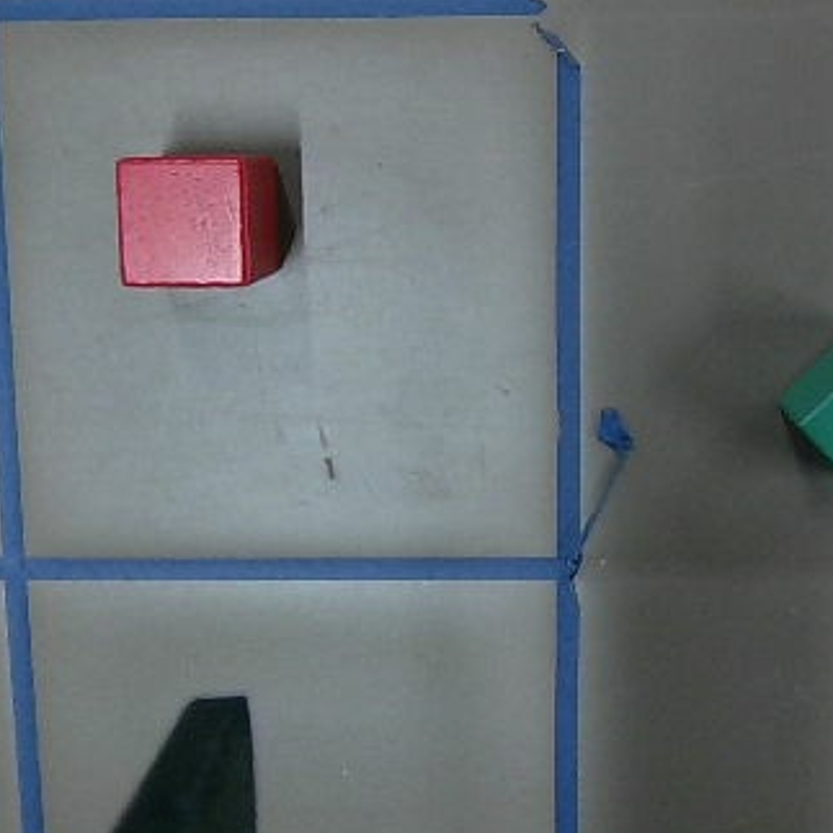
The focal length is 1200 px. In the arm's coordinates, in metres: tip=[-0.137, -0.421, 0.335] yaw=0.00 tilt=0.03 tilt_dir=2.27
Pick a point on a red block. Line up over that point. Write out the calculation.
Red block: pixel (202, 220)
Going straight down, the gripper lands at: (582, 352)
Offset right in the picture ≈ -0.141 m
Offset up in the picture ≈ 0.059 m
Picture right, in the arm's axes = (cos(yaw), sin(yaw)) = (cos(0.00), sin(0.00)) = (1.000, 0.000)
Picture up, in the arm's axes = (-sin(yaw), cos(yaw)) = (0.000, 1.000)
Move = offset right × picture right + offset up × picture up = -0.141 × (1.000, 0.000) + 0.059 × (0.000, 1.000) = (-0.141, 0.059) m
New position = tip + move = (-0.137, -0.421) + (-0.141, 0.059) = (-0.278, -0.362) m
Distance to move = √((-0.141)² + 0.059²) = 0.153 m
Lined up to begin with (within 0.02 m)? 0.153 ≥ 0.02, so no
